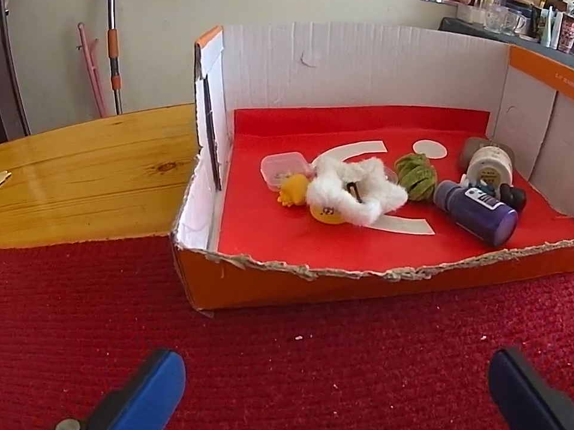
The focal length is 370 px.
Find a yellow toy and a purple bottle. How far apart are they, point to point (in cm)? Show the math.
Yellow toy: pixel (292, 190), depth ~ 23.9 cm
Purple bottle: pixel (483, 215), depth ~ 21.6 cm
Offset across the image ~ 12.1 cm
Depth offset = 23.9 - 21.6 = 2.3 cm
Total distance = sqrt(offset across the image**2 + depth offset**2) = sqrt(12.1**2 + 2.3**2) = 12.3 cm
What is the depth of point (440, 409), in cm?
14.8
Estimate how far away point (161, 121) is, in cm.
37.8
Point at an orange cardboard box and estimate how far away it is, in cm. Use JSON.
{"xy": [529, 101], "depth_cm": 29.0}
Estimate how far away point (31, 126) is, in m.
1.034
